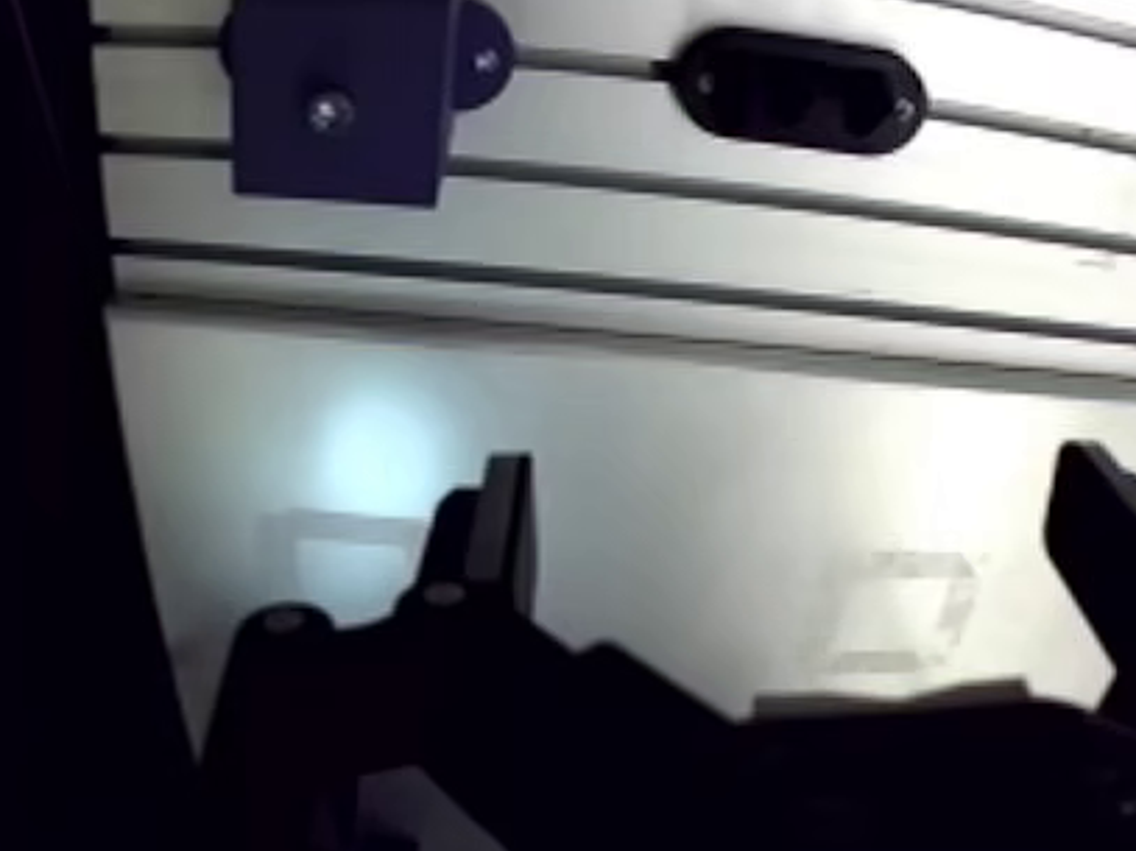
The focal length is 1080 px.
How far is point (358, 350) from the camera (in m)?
0.47
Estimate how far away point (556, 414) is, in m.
0.50
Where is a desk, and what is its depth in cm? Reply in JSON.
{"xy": [827, 313], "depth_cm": 48.6}
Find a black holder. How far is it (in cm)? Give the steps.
Pixel: (805, 90)
Edges: (662, 70), (927, 111)
Span in the image = sqrt((927 - 662)^2 + (111 - 70)^2) = 268 px
Real span ≈ 11.0 cm
Distance = focal length * real span / span in the image = 1080 * 11.0 / 268 = 44.3 cm
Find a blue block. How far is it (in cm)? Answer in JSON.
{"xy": [344, 76], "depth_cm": 34.6}
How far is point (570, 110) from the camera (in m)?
0.43
